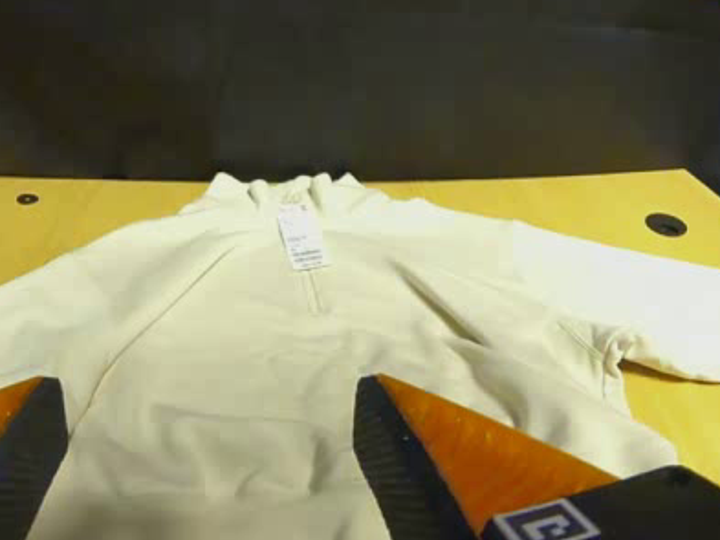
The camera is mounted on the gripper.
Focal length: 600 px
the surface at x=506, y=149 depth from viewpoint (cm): 65.1
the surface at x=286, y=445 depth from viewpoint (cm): 36.5
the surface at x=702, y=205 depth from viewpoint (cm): 66.5
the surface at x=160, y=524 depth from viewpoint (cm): 30.1
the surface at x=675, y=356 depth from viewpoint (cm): 40.8
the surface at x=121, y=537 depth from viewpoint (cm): 28.8
